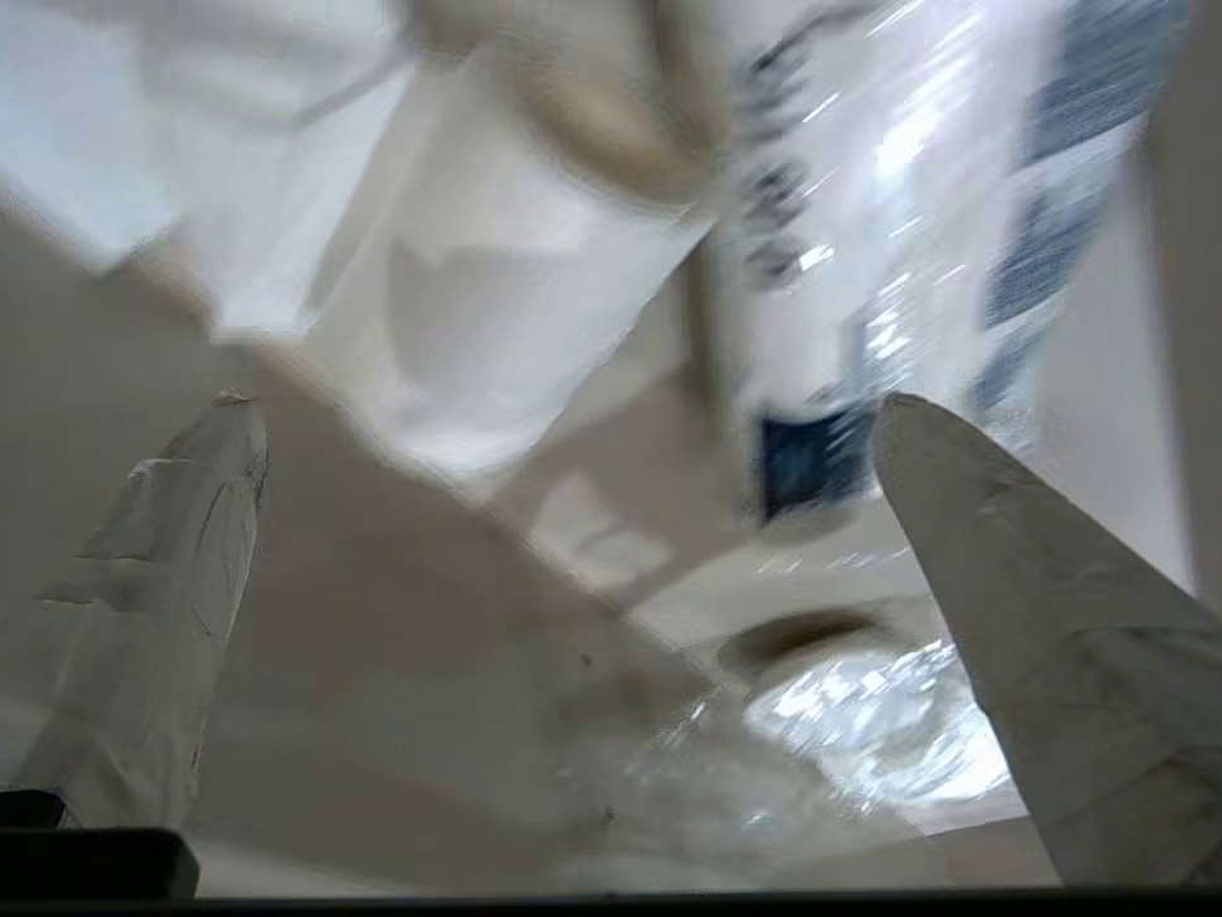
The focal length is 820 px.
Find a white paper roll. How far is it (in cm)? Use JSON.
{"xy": [544, 220], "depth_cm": 17.6}
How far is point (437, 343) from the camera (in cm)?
20.6
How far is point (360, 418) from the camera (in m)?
0.23
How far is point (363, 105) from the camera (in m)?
0.18
